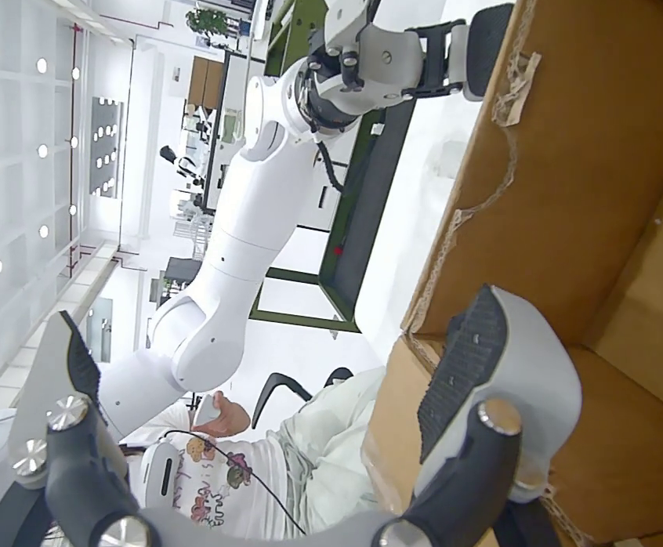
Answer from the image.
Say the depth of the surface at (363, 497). It's about 0.683 metres away.
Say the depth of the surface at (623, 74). It's about 0.224 metres away.
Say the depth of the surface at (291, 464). It's about 0.847 metres away.
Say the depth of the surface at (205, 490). It's about 0.735 metres away.
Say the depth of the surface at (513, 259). It's about 0.257 metres away.
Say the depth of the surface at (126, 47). It's about 5.850 metres away.
